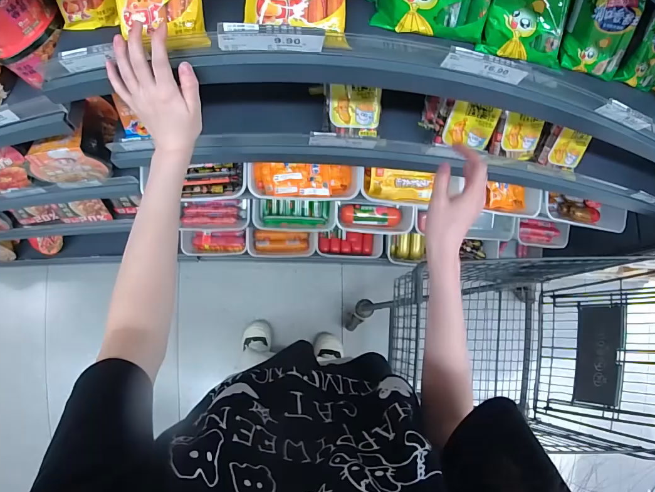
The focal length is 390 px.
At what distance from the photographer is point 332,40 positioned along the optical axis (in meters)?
0.35

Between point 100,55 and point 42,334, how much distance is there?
136.9 centimetres

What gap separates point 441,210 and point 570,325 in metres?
0.77

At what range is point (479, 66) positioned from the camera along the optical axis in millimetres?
362

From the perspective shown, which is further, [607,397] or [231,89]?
[607,397]

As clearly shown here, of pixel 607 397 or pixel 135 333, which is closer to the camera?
pixel 135 333

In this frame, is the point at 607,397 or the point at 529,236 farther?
the point at 529,236

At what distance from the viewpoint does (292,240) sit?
1.27m

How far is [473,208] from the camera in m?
0.42

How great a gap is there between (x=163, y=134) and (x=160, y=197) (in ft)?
0.23

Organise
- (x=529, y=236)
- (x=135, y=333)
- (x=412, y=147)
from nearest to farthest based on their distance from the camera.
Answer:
(x=135, y=333) < (x=412, y=147) < (x=529, y=236)

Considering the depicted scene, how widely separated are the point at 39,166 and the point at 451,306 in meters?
0.70

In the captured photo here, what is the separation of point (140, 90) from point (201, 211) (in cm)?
64.7

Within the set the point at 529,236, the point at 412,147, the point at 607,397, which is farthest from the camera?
the point at 529,236

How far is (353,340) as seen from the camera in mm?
1312

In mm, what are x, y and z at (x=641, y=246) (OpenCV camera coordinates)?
(864, -40, 795)

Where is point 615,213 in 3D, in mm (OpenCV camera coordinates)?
(783, -121, 830)

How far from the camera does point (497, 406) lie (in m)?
0.32

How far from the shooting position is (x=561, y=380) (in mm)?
891

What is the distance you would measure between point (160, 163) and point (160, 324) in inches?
6.88

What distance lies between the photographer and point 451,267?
0.42 metres

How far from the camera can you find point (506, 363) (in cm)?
97.7

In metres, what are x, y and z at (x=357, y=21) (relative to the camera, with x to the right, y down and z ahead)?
(0.040, -0.252, 0.379)
